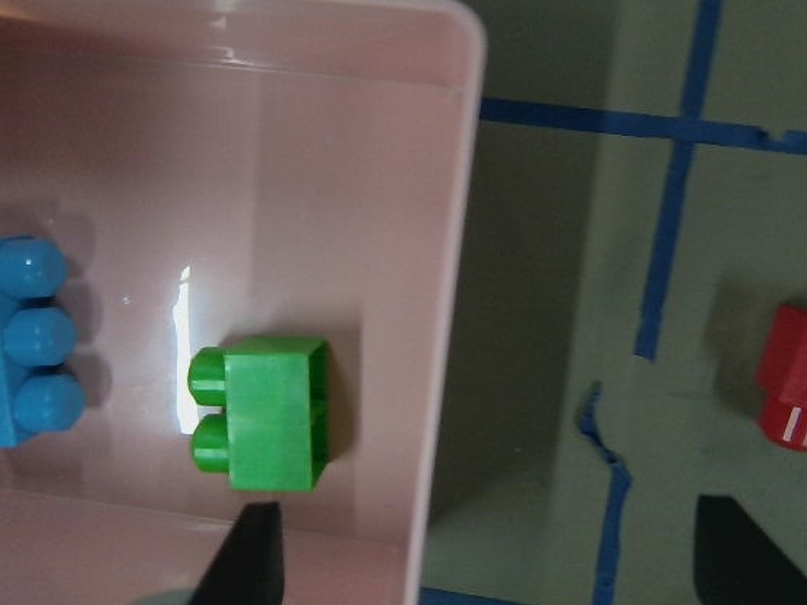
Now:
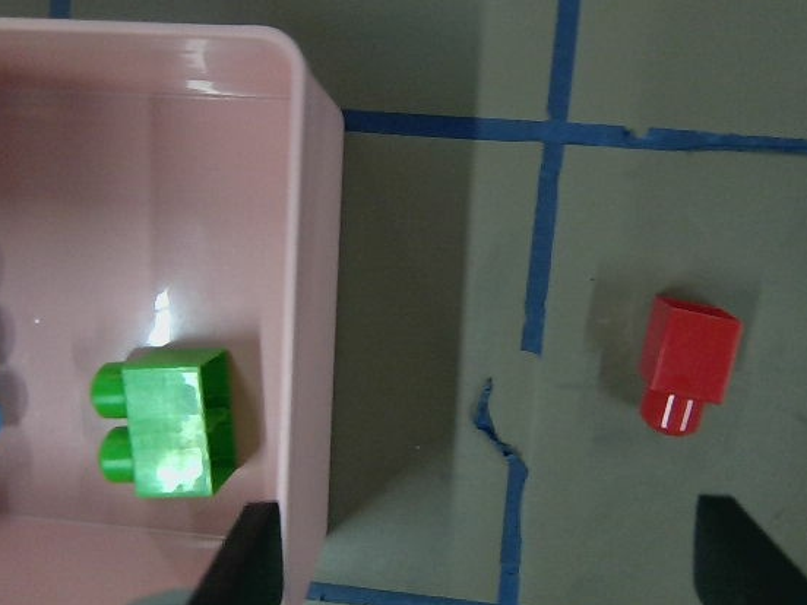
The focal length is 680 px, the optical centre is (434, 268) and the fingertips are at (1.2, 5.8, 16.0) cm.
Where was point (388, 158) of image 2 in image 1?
[507, 148]
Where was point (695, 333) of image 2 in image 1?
out of view
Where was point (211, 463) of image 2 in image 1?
[312, 458]
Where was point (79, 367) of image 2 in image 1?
[168, 350]
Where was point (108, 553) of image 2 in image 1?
[194, 545]
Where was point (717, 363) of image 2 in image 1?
out of view
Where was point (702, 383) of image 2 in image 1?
out of view
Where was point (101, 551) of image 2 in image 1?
[186, 543]
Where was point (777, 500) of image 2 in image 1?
out of view
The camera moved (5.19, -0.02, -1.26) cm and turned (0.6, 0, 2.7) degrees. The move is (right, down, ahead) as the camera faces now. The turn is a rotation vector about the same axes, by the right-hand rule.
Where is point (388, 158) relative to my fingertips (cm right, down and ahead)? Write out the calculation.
In image 1: (507, 148)
Lens distortion: small
Without the rotation = (507, 148) rotated by (-0.6, 0, -2.7) degrees = (501, 152)
Parallax in x = 501 - 388 = 113 px
Pixels from centre = 501 - 434 = 67 px
Depth = (focal length * move right - pixels from centre * move ahead) / parallax = (680 * 5.19 - 67 * (-1.26)) / 113 = (3529.2 - (-84.42)) / 113 = 3613.62 / 113 = 32.0 cm
Right of the camera = (x - centre x) * depth / focal length = (388 - 434) * 32.0 / 680 = -2.2 cm
Down from the camera = (y - centre y) * depth / focal length = (158 - 268) * 32.0 / 680 = -5.2 cm
From the fingertips = (right, down, depth) - fingertips = (-2.2, -5.2, 32.0) - (1.2, 5.8, 16.0) = (-3.4, -11.0, 16.0) cm
If I closed now, would that point be between the fingertips? no
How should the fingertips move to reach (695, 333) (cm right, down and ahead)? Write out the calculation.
In image 1: out of view, so can't triangulate
Depth by eye ~ 28.6 cm
Right of the camera = (x - centre x) * depth / focal length = (695 - 434) * 28.6 / 680 = 11.0 cm
Down from the camera = (y - centre y) * depth / focal length = (333 - 268) * 28.6 / 680 = 2.7 cm
From the fingertips = (right, down, depth) - fingertips = (11.0, 2.7, 28.6) - (1.2, 5.8, 16.0) = (9.8, -3.1, 12.6) cm
If I closed now, would that point be between the fingertips? no
